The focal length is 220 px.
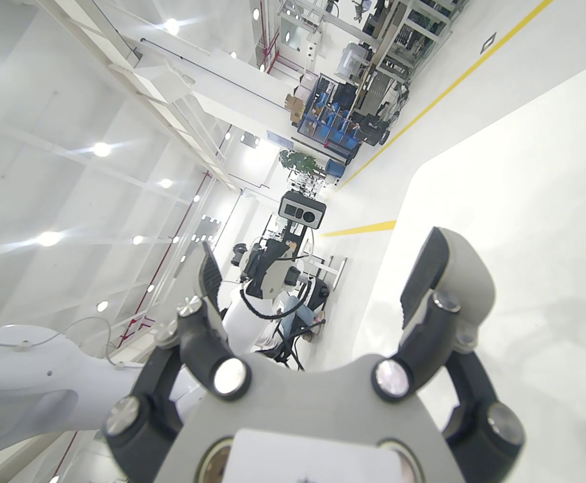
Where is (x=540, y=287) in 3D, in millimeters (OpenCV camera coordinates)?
(286, 53, 222)

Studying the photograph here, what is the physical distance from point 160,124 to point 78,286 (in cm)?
399.1

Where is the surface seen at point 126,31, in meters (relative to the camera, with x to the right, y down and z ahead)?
(-2.775, -3.552, 3.657)

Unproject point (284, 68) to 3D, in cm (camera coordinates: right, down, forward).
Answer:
(-23.8, -515.2, 601.2)

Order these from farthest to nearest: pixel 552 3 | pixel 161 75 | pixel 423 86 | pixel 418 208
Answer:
pixel 161 75 > pixel 423 86 > pixel 552 3 > pixel 418 208

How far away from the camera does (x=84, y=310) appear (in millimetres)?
5348

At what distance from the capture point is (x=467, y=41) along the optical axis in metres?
1.912

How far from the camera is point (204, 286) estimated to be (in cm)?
9.8

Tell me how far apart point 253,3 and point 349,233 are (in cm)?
649.0

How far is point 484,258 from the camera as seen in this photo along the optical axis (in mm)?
298

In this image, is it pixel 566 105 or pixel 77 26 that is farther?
pixel 77 26

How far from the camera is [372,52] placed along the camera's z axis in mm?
3413

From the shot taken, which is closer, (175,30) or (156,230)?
(175,30)

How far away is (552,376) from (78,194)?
19.694ft

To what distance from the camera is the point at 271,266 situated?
22.5 cm

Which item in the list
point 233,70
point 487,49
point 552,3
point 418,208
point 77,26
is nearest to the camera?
point 418,208

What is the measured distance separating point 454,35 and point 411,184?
3.293 meters

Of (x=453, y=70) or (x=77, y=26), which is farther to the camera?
(x=77, y=26)

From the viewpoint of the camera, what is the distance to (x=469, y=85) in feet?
5.381

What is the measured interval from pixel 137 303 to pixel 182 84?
19.483ft

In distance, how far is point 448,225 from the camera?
0.394m

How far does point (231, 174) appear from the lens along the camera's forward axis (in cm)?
714.0

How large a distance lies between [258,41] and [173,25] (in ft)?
8.446
